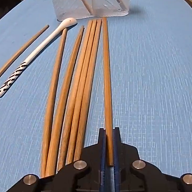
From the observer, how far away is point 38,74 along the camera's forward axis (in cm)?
19.2

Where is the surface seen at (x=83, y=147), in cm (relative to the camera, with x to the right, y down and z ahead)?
(-1.0, 4.1, 12.7)

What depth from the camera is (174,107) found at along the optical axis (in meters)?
0.139

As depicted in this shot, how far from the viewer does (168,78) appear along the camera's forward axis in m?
0.163

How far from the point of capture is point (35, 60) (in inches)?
8.37

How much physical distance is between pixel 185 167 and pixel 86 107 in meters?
0.099

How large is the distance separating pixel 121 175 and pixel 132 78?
0.115 metres

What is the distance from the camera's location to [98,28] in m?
0.242

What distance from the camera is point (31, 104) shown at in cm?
16.3

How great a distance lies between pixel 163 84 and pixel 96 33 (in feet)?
0.428

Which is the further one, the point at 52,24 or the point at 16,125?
the point at 52,24

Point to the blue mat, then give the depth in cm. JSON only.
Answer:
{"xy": [175, 93], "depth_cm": 15.0}

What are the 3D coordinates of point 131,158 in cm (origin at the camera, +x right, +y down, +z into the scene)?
(1.9, 3.5, 8.5)

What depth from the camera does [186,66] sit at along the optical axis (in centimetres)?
17.2

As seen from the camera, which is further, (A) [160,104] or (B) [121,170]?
(A) [160,104]

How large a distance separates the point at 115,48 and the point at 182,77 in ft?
0.306

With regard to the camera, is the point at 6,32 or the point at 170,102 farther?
the point at 6,32

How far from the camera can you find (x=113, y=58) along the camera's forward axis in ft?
0.635
